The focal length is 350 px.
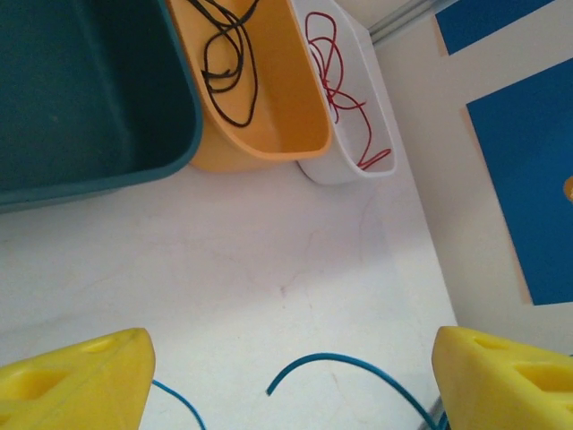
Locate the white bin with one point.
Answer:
(347, 172)

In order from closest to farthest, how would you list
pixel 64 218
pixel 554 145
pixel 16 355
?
pixel 16 355
pixel 64 218
pixel 554 145

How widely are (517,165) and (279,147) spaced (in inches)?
21.11

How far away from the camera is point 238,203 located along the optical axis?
1.024 feet

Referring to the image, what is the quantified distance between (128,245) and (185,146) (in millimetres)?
77

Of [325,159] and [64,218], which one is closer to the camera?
[64,218]

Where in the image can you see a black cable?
(222,74)

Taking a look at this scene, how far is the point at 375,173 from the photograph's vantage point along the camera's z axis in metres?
0.403

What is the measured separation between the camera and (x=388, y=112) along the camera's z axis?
28.03 inches

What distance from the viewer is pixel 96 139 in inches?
8.85

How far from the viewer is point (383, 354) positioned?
43.1 cm

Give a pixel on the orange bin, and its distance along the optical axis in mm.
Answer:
[286,112], 367 mm

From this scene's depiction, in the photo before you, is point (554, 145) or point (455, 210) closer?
point (554, 145)

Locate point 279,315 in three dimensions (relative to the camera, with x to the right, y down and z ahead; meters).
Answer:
(-0.006, 0.090, 0.313)

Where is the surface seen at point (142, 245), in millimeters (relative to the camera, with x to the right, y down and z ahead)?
(-96, 20, 233)

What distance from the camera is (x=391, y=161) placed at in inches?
18.41

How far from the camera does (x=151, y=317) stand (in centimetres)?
22.3

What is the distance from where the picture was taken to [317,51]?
505 mm

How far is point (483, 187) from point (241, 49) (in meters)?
0.570

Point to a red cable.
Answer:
(335,90)

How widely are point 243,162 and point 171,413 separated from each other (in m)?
0.173
